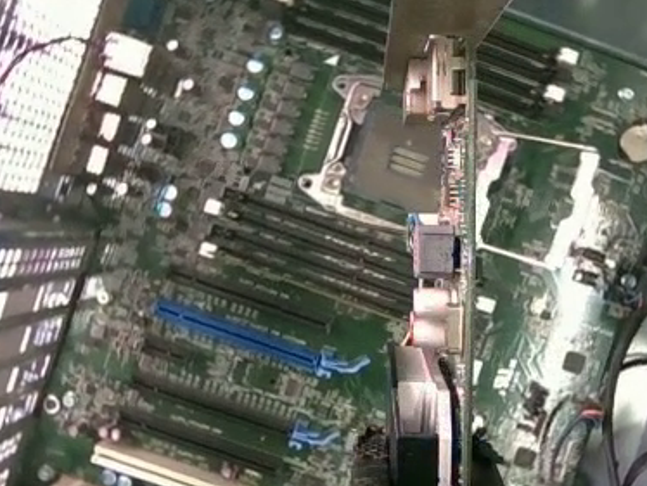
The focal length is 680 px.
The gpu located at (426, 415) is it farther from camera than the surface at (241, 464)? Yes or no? no
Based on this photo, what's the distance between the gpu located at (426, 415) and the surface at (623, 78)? 293 mm
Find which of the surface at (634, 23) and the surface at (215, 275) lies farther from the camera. the surface at (215, 275)
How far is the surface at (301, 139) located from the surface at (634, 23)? 175 mm
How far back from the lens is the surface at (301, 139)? 366 mm
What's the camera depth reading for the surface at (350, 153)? 363 mm
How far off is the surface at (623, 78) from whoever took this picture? 354 mm
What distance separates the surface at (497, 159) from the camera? 349 mm
